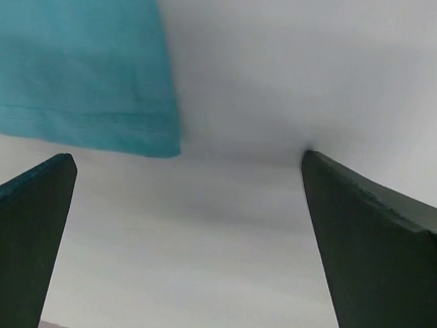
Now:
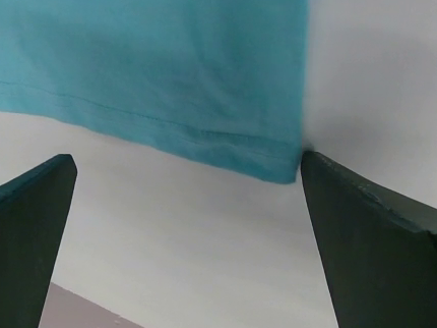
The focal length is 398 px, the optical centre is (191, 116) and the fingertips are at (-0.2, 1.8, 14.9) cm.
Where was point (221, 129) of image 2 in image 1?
[99, 111]
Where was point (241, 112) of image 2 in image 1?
[114, 91]
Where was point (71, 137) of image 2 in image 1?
out of view
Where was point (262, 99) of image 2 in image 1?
[132, 75]
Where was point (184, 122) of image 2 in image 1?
[63, 108]
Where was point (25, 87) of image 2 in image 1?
out of view
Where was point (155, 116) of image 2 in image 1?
[35, 106]
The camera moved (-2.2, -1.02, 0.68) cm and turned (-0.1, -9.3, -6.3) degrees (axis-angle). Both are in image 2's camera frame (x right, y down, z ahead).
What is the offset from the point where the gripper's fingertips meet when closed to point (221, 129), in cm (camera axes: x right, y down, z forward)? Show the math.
Match in image 1: (99, 111)
Lens distortion: small
With the camera's turn undone = (99, 111) rotated by (0.1, 9.3, 6.3) degrees = (166, 104)
Parallax in x = 166 - 221 = -55 px
Pixels from centre = 166 - 191 = -25 px
Depth = (focal length * move right - pixels from centre * move ahead) / parallax = (398 * (-2.2) - (-25) * 0.68) / (-55) = (-875.6 - (-17)) / (-55) = -858.6 / (-55) = 15.6 cm
Right of the camera = (x - centre x) * depth / focal length = (221 - 191) * 15.6 / 398 = 1.2 cm
Down from the camera = (y - centre y) * depth / focal length = (129 - 116) * 15.6 / 398 = 0.5 cm
From the fingertips = (right, down, depth) - fingertips = (1.2, 0.5, 15.6) - (-0.2, 1.8, 14.9) = (1.4, -1.3, 0.7) cm
Between the fingers? maybe
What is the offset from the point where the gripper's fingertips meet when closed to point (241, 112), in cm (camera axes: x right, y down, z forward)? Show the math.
Match in image 1: (114, 91)
Lens distortion: small
With the camera's turn undone = (114, 91) rotated by (0.1, 9.3, 6.3) degrees = (183, 86)
Parallax in x = 183 - 241 = -58 px
Pixels from centre = 183 - 191 = -8 px
Depth = (focal length * move right - pixels from centre * move ahead) / parallax = (398 * (-2.2) - (-8) * 0.68) / (-58) = (-875.6 - (-5.44)) / (-58) = -870.16 / (-58) = 15.0 cm
Right of the camera = (x - centre x) * depth / focal length = (241 - 191) * 15.0 / 398 = 1.9 cm
Down from the camera = (y - centre y) * depth / focal length = (112 - 116) * 15.0 / 398 = -0.2 cm
From the fingertips = (right, down, depth) - fingertips = (1.9, -0.2, 15.0) - (-0.2, 1.8, 14.9) = (2.1, -2.0, 0.1) cm
Between the fingers? no
